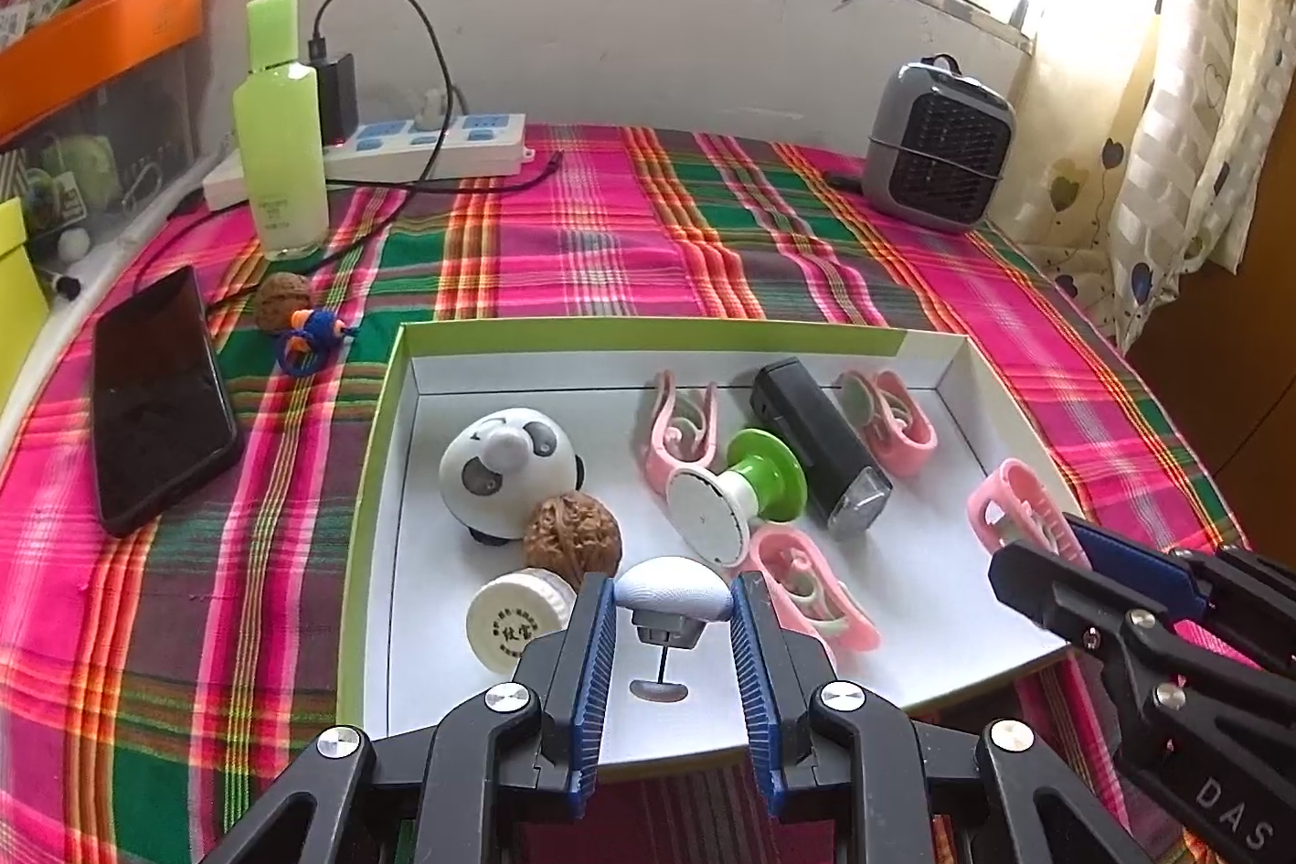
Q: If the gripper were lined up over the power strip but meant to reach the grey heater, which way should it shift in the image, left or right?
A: right
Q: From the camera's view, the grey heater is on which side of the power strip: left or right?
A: right
